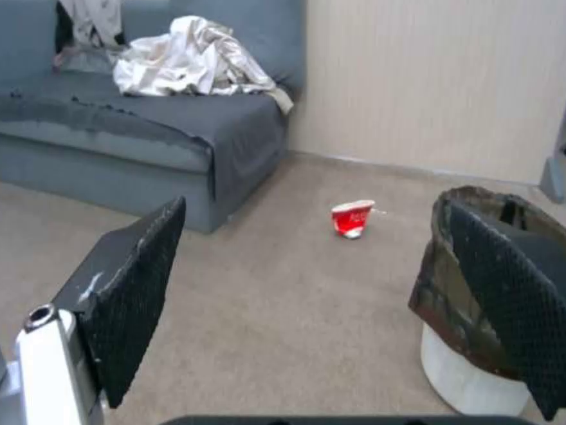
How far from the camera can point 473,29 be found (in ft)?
4.253

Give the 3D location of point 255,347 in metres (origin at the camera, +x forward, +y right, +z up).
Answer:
(0.684, -0.060, -0.218)

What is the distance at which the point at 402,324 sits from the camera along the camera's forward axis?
0.770 meters

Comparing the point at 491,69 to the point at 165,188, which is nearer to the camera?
the point at 165,188

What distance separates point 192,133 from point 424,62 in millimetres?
1048

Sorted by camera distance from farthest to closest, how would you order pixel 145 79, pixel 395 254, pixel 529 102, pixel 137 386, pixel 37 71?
pixel 37 71, pixel 529 102, pixel 145 79, pixel 395 254, pixel 137 386

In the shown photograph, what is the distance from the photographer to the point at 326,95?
60.47 inches

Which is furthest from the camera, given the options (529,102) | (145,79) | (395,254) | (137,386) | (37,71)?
(37,71)

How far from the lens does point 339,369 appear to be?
2.120ft

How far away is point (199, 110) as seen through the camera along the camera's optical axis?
104.3 cm

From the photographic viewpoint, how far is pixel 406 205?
1.247m

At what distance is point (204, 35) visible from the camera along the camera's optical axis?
1.251 m

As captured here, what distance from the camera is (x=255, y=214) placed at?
45.27 inches

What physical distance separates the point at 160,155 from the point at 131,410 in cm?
57.6

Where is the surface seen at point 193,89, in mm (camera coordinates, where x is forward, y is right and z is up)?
(1195, -338, 351)

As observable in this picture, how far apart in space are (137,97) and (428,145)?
1254 millimetres

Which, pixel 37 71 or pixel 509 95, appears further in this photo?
pixel 37 71

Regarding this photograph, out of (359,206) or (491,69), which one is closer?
(359,206)

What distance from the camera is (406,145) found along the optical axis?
4.931 feet

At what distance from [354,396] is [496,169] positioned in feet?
4.068

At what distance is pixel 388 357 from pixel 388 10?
113.8 centimetres

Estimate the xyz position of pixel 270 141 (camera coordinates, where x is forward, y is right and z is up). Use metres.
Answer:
(1.279, -0.051, 0.213)

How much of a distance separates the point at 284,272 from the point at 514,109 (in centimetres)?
116.6
